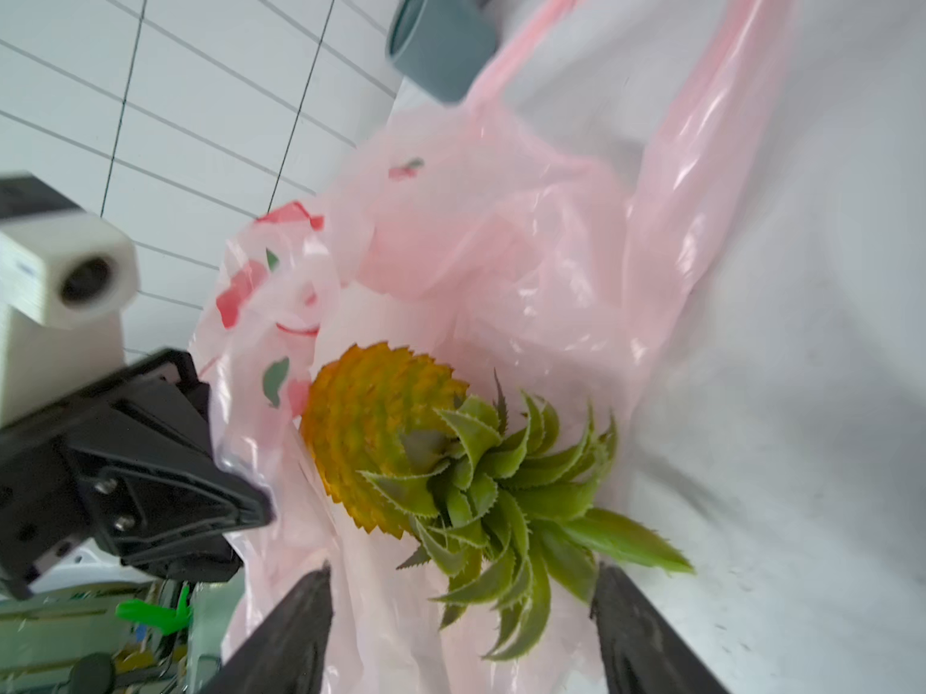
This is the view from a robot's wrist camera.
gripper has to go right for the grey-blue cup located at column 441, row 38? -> no
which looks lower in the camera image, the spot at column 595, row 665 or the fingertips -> the spot at column 595, row 665
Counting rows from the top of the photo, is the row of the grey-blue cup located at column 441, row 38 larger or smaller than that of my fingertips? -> smaller
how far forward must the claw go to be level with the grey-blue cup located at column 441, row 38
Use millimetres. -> around 339mm
